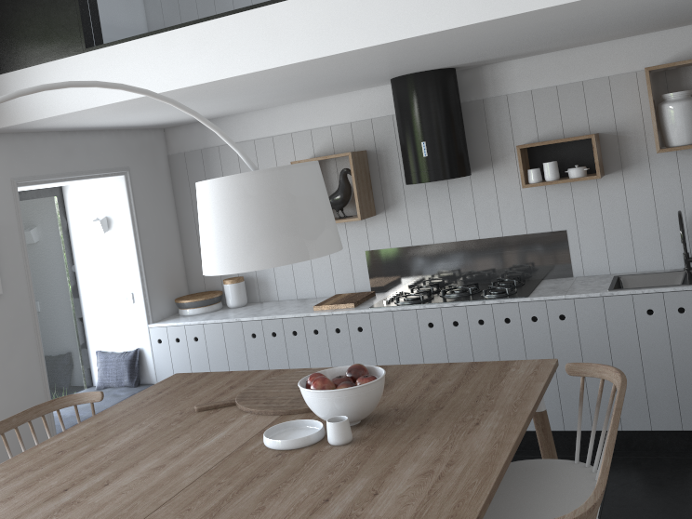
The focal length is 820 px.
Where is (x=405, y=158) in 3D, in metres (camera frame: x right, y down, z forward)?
(0.37, -0.63, 5.16)

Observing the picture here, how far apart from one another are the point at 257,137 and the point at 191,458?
3.45 metres

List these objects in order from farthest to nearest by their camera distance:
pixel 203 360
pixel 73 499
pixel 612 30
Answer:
pixel 203 360
pixel 612 30
pixel 73 499

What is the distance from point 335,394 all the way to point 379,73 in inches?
94.3

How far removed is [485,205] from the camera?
5375 millimetres

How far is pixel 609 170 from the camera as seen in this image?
16.6 ft

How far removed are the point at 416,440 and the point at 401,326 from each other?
240 cm

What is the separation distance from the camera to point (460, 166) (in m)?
5.08

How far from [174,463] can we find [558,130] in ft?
11.0

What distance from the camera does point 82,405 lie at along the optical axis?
5.48 metres

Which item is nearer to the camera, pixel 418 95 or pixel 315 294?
pixel 418 95

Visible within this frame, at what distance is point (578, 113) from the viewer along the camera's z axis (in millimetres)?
5075

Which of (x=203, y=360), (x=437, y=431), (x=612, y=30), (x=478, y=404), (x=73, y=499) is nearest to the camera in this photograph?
(x=73, y=499)

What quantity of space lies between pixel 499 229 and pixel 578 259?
515 mm

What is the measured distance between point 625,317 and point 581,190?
0.91 m

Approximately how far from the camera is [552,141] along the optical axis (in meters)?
4.92

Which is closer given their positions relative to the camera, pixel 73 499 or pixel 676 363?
pixel 73 499

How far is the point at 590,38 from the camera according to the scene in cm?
464

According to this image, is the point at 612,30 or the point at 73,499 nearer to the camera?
the point at 73,499

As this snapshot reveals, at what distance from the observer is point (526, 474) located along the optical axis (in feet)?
10.1

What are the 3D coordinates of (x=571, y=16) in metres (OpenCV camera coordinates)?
(0.99, -1.07, 3.60)

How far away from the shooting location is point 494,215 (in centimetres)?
537

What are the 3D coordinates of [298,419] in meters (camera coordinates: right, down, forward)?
(-0.18, 0.59, 3.12)
